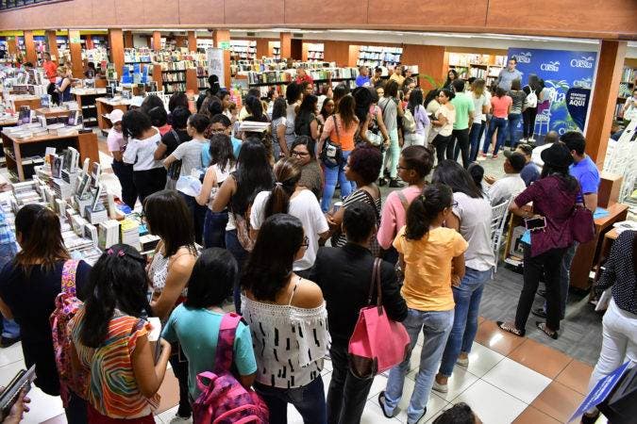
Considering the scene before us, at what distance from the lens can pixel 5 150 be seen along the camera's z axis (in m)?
6.55

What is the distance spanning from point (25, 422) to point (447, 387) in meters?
2.63

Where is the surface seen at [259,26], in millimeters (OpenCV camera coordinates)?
(-1154, -3657, 9453)

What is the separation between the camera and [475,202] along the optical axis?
2.75 meters

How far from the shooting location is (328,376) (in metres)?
3.30

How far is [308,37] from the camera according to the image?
55.5ft

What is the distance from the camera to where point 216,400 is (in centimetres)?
171

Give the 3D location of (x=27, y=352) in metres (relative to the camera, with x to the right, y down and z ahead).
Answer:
(-1.39, 0.67, 2.29)

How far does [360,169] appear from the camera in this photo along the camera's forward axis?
3000mm

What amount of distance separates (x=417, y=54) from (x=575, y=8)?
33.8 ft

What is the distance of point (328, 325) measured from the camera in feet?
7.59

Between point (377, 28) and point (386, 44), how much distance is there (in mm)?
9292

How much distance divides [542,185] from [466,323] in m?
1.13

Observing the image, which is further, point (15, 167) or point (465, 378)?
point (15, 167)

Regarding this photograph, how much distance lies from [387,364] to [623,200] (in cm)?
439

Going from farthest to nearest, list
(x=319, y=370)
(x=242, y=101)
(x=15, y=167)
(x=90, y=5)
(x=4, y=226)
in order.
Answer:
(x=90, y=5), (x=242, y=101), (x=15, y=167), (x=4, y=226), (x=319, y=370)

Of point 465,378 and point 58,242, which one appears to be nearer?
point 58,242

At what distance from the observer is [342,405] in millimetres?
2459

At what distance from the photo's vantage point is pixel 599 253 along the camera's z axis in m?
4.34

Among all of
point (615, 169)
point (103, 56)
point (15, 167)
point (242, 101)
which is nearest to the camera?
point (615, 169)

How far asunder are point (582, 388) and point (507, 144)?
760 cm

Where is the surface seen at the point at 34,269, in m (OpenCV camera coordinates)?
(-1.27, 0.25, 2.14)
